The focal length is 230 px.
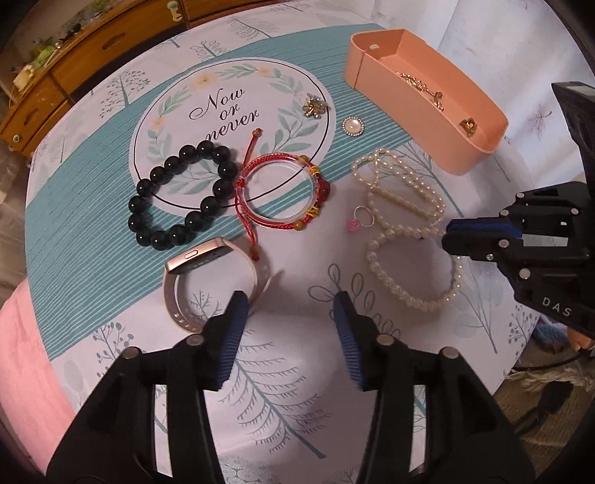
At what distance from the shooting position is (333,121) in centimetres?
18.4

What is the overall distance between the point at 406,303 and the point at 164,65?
394mm

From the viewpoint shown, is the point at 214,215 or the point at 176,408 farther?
the point at 214,215

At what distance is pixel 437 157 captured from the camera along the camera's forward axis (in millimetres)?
171

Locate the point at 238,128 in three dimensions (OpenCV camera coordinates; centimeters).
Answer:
(-4.7, -9.3, 18.1)

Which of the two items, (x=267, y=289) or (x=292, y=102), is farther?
(x=292, y=102)

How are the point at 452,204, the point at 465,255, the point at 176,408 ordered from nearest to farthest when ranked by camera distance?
1. the point at 176,408
2. the point at 465,255
3. the point at 452,204

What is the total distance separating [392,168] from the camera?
16.9cm

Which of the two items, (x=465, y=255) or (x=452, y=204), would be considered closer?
(x=465, y=255)

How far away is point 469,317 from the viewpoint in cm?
14.1

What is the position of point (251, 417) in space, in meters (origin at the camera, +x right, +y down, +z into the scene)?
(-0.029, 0.131, 0.123)

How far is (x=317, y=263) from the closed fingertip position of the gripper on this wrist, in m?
0.032

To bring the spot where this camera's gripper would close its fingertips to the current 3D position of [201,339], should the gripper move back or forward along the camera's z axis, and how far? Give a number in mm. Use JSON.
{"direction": "back", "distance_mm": 54}

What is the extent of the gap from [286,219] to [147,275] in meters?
0.115

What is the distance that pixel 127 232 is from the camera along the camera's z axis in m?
0.156

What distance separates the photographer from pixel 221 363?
0.069 metres

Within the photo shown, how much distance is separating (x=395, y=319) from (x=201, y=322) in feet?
0.443

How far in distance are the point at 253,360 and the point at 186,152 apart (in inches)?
6.42

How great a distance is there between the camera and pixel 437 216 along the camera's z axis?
0.530 ft

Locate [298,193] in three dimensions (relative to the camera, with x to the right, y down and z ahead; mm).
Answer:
(5, -30, 165)

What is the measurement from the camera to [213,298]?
0.145m

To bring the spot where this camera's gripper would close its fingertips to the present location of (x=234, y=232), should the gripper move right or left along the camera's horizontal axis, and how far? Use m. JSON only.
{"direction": "left", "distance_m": 0.040}

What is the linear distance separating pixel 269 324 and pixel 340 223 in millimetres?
85

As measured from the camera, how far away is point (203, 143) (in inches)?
6.38

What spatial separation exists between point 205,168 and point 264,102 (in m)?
0.085

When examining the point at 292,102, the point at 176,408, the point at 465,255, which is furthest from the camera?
the point at 292,102

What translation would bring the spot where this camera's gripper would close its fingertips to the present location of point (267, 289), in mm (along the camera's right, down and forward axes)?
(-16, 2, 17)
